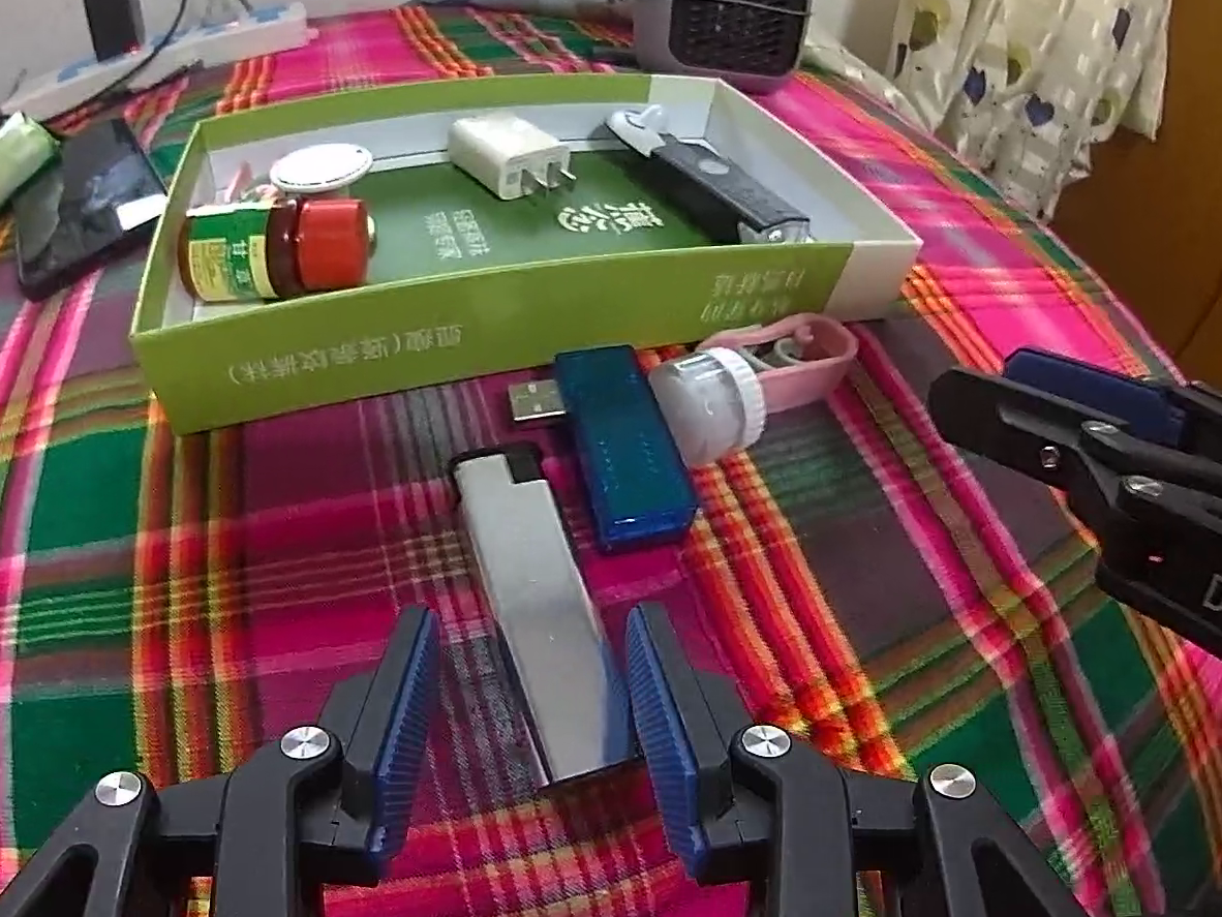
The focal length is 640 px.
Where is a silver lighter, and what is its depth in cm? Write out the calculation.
Location: (536, 597)
Endpoints: (495, 627), (591, 598)
Apparent size = √((591 - 495)² + (627 - 598)²) = 100 px
Physical size ≈ 2.0 cm
Depth = focal length × physical size / apparent size = 640 × 2.0 / 100 = 12.8 cm
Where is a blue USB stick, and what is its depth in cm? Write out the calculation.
Location: (623, 447)
Endpoints: (578, 457), (669, 433)
Apparent size = √((669 - 578)² + (457 - 433)²) = 94 px
Physical size ≈ 2.2 cm
Depth = focal length × physical size / apparent size = 640 × 2.2 / 94 = 15.0 cm
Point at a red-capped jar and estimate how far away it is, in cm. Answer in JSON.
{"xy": [275, 247], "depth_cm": 16.5}
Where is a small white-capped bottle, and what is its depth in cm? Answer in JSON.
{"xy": [711, 400], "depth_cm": 14.2}
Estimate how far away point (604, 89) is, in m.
0.25
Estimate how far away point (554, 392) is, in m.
0.16
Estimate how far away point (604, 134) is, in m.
0.27
